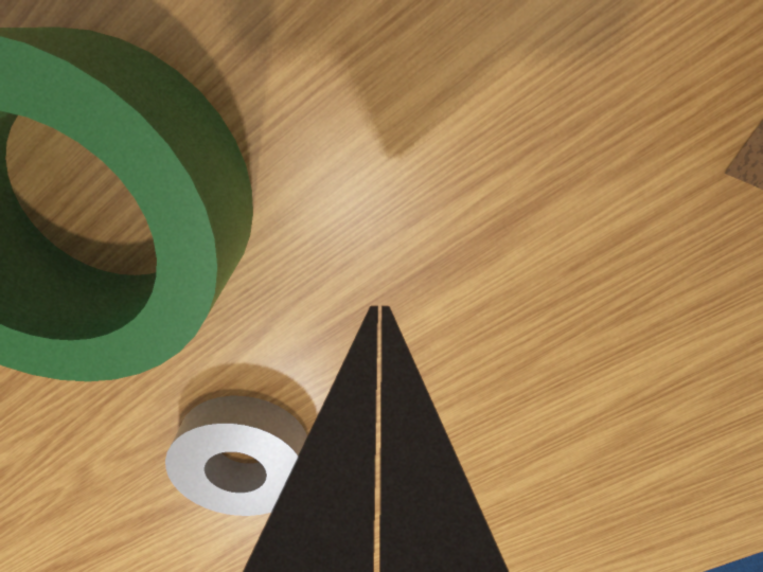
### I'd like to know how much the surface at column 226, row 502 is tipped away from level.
0 degrees

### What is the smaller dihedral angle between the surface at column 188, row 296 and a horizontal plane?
0 degrees

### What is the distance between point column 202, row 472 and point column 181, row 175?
7 inches

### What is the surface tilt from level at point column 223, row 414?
90 degrees

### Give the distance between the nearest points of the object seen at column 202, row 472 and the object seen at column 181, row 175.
2 inches

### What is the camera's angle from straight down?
30 degrees

